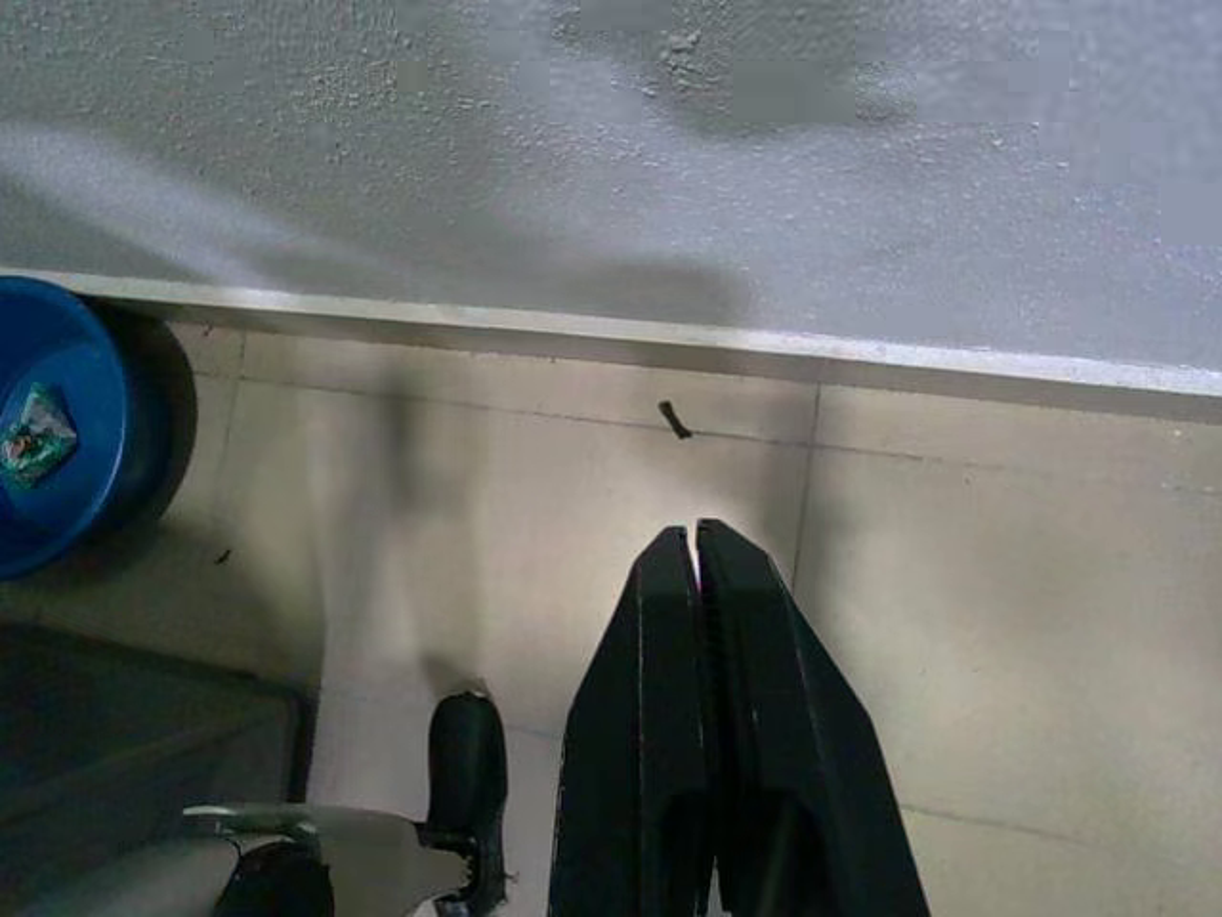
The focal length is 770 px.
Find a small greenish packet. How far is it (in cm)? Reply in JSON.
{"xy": [41, 440], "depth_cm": 79.4}
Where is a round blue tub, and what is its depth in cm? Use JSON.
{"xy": [121, 438], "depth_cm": 70.2}
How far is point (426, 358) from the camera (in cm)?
77.2
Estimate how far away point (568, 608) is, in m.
0.715
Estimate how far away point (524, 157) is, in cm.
36.3
